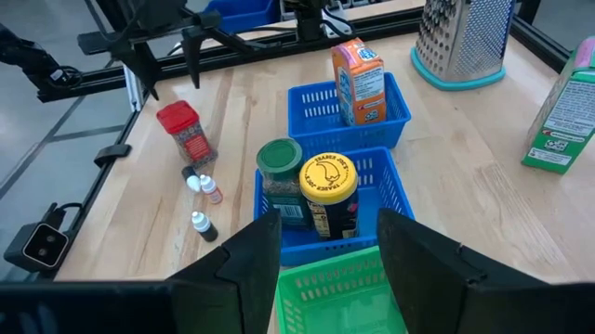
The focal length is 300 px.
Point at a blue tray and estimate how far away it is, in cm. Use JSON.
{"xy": [304, 250], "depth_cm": 27.2}
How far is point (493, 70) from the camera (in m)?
0.46
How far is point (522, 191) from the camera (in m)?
0.33
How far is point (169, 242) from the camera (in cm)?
37.2
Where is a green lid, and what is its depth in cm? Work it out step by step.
Location: (280, 153)
Edge pixels: (257, 159), (301, 159)
Size in the image = 301 - 257 = 44 px
Actual size: about 4.3 cm
Distance = focal length * actual size / size in the image = 300 * 4.3 / 44 = 29.3 cm
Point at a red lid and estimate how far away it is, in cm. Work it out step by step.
Location: (177, 116)
Edge pixels: (162, 125), (192, 107)
Size in the image = sqrt((192 - 162)^2 + (125 - 107)^2) = 35 px
Actual size: about 4.6 cm
Distance = focal length * actual size / size in the image = 300 * 4.6 / 35 = 39.4 cm
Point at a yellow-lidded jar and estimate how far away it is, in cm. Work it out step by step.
Location: (329, 172)
Edge pixels: (305, 196), (357, 194)
Size in the image = sqrt((357 - 305)^2 + (196 - 194)^2) = 52 px
Actual size: about 4.5 cm
Distance = focal length * actual size / size in the image = 300 * 4.5 / 52 = 26.0 cm
